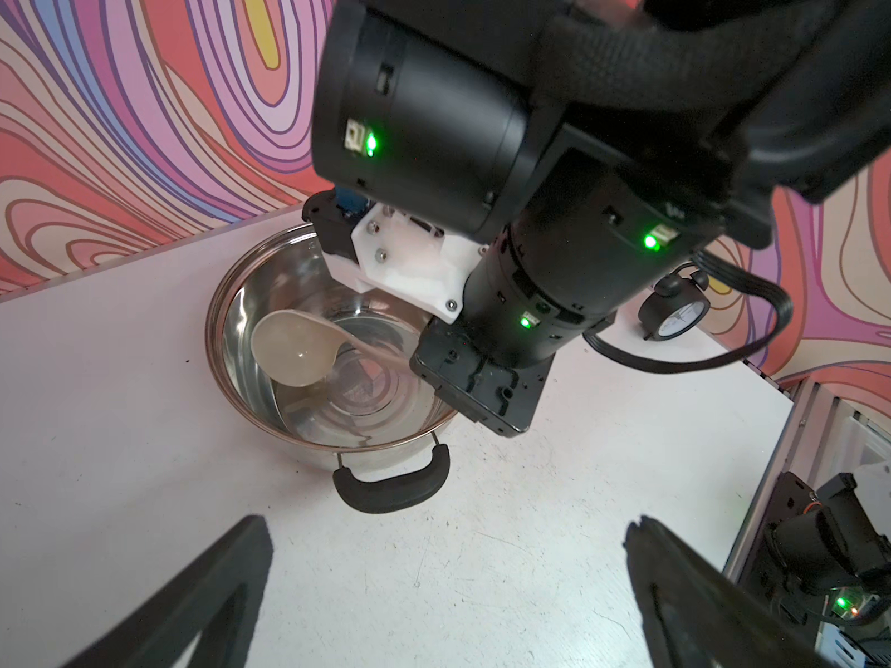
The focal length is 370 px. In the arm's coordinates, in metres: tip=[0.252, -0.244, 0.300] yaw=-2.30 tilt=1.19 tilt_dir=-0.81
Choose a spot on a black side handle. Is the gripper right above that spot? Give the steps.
Black side handle: at (390, 495)
Where the gripper would land: (386, 633)
Offset right in the picture ≈ -0.011 m
Offset up in the picture ≈ 0.064 m
Picture right, in the arm's axes = (cos(yaw), sin(yaw)) = (cos(-2.30), sin(-2.30)) = (-0.666, -0.746)
Picture up, in the arm's axes = (-sin(yaw), cos(yaw)) = (0.746, -0.666)
Move = offset right · picture right + offset up · picture up = -0.011 · (-0.666, -0.746) + 0.064 · (0.746, -0.666) = (0.055, -0.034) m
Target = tip + move = (0.252, -0.244) + (0.055, -0.034) = (0.307, -0.278) m
Length of the move = √(0.055² + (-0.034)²) = 0.065 m
Lined up (within 0.02 m)? 0.065 ≥ 0.02, so no
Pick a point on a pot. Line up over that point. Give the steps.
Pot: at (360, 421)
Where the gripper would land: (386, 633)
Offset right in the picture ≈ -0.047 m
Offset up in the picture ≈ 0.174 m
Picture right, in the arm's axes = (cos(yaw), sin(yaw)) = (cos(-2.30), sin(-2.30)) = (-0.666, -0.746)
Picture up, in the arm's axes = (-sin(yaw), cos(yaw)) = (0.746, -0.666)
Move = offset right · picture right + offset up · picture up = -0.047 · (-0.666, -0.746) + 0.174 · (0.746, -0.666) = (0.161, -0.081) m
Target = tip + move = (0.252, -0.244) + (0.161, -0.081) = (0.413, -0.325) m
Length of the move = √(0.161² + (-0.081)²) = 0.180 m
Lined up before the move (within 0.02 m)? 0.180 ≥ 0.02, so no
